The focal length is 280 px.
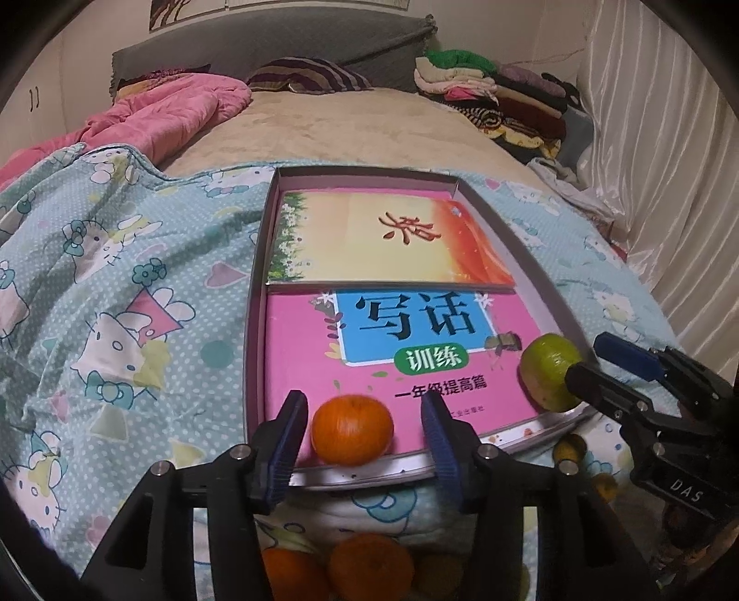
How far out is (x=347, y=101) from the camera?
78.2 cm

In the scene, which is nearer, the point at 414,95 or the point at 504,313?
the point at 504,313

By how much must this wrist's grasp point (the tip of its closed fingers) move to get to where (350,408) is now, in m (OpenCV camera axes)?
(-0.007, 0.002, -0.010)

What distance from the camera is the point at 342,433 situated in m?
0.113

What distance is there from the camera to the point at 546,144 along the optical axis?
1.163 metres

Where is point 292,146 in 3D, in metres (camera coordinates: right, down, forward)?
(-0.126, -0.297, 0.399)

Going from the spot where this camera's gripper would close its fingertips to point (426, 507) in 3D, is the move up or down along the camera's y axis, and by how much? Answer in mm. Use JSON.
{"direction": "down", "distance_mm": 56}

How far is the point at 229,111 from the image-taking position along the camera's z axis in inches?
23.18

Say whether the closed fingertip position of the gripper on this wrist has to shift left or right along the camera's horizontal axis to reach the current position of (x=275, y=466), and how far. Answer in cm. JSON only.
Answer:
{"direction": "left", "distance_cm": 2.6}

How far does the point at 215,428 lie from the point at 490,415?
0.528ft

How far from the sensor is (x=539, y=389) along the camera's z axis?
14.9 centimetres

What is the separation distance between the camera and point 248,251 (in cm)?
21.9

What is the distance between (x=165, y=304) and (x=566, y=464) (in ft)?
0.777

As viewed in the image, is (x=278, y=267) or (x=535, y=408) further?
(x=278, y=267)

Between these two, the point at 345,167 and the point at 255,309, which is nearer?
the point at 255,309

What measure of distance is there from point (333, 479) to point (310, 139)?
0.524 metres

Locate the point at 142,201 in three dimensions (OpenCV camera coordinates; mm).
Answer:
(-294, -160, 260)

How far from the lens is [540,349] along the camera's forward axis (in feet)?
0.491

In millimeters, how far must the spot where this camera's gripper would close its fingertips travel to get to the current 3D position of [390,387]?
35

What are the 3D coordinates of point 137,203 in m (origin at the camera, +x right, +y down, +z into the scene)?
(-0.300, -0.157, 0.255)

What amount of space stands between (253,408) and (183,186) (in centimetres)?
33.2

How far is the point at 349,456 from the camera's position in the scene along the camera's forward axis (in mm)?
111

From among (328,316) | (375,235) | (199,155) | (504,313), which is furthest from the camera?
(199,155)

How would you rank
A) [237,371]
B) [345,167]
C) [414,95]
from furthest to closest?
1. [414,95]
2. [345,167]
3. [237,371]

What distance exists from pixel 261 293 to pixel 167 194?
258mm

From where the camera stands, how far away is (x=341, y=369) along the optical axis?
0.166 m

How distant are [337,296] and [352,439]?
11.2 centimetres
